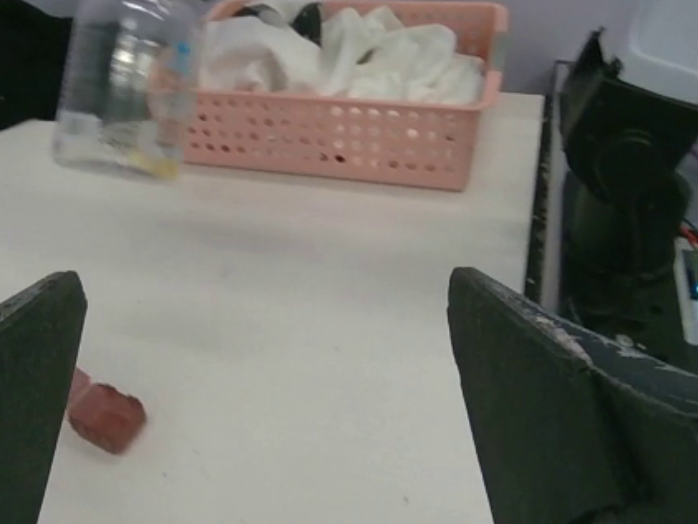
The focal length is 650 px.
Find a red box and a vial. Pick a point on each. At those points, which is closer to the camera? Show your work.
Red box: at (106, 418), depth: about 36.1 cm
Vial: at (123, 52), depth: about 23.7 cm
Comparison: 23.7 < 36.1
Closer to the camera: vial
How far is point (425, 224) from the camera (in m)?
0.504
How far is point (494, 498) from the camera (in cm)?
11.8
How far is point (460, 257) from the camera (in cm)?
47.0
